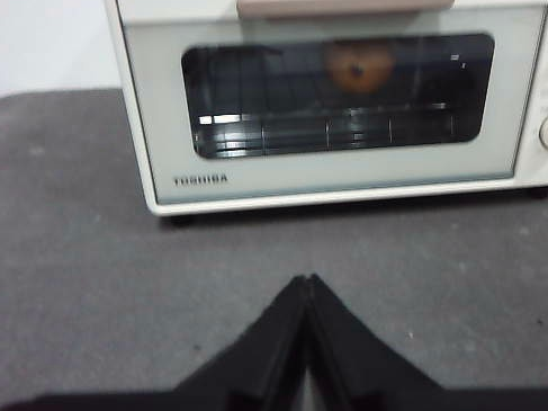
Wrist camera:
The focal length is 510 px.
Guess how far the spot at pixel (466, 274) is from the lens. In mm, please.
365 millimeters.
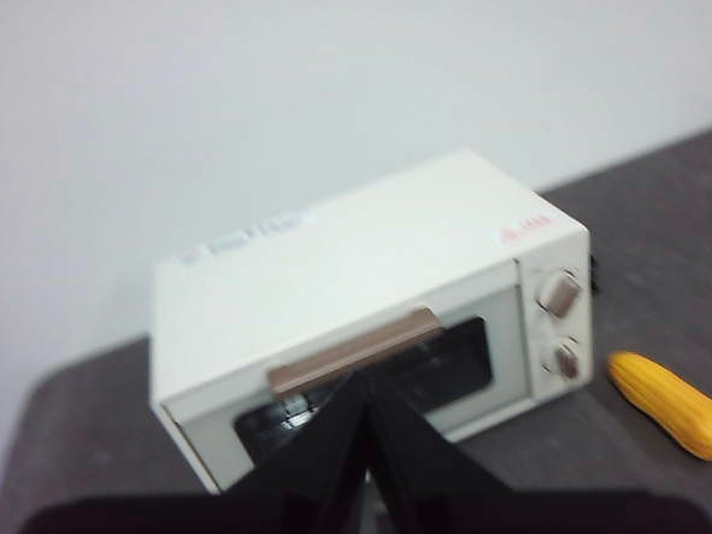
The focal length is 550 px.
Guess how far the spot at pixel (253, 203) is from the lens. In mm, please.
779 millimeters.
